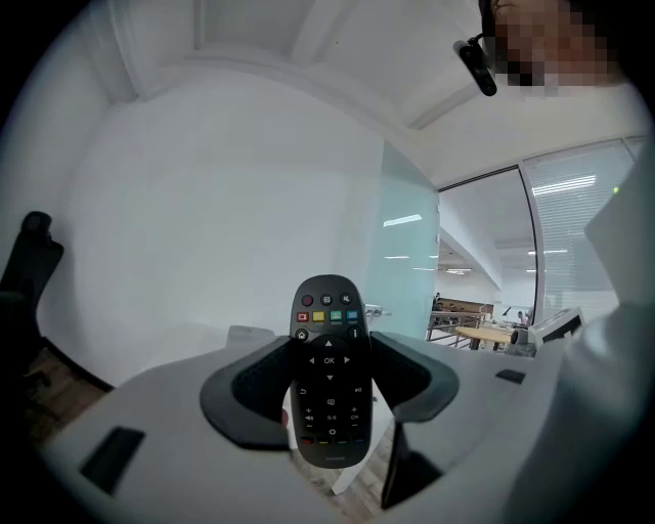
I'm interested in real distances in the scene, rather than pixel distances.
[request] How far from pixel (x=400, y=244) is pixel (x=235, y=209)?
[reply] 1.123 metres
[request] Tell me how far it is between pixel (x=318, y=310) and pixel (x=284, y=138).
[reply] 1.094 metres
[request] Let me know the depth of pixel (x=235, y=209).
[reply] 0.698 metres
